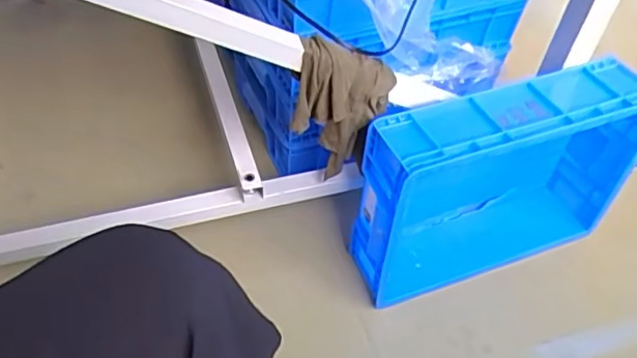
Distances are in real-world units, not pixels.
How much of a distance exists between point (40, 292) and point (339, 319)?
1.755ft

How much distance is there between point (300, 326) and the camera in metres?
0.862

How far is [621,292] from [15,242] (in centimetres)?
90.2

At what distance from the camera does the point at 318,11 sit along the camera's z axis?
0.796m

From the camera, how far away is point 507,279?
3.223 ft

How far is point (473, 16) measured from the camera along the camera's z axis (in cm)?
90.3

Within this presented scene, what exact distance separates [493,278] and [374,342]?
23.5 cm

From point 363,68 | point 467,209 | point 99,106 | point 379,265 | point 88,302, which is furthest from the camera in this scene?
point 99,106

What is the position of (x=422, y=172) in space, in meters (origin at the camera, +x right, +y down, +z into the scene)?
(0.121, -0.009, 0.732)

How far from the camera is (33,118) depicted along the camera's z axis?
1.299 meters

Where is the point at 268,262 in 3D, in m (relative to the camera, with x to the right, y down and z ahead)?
(-0.083, 0.137, 1.000)

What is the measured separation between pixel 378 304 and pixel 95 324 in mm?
576

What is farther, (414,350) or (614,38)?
(614,38)

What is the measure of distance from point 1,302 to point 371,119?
1.639ft

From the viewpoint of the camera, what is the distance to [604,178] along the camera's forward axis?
0.954 metres

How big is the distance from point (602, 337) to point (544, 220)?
0.198 m

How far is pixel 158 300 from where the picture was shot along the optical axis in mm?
406

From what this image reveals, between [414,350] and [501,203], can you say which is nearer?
[414,350]

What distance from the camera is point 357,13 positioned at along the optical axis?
80.9cm

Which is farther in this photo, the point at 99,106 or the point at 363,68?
the point at 99,106

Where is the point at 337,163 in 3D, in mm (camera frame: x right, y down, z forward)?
(25, -22, 856)

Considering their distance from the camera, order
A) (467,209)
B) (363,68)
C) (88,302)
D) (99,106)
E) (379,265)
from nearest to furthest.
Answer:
(88,302) → (363,68) → (379,265) → (467,209) → (99,106)

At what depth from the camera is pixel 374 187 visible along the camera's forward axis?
82.7 cm
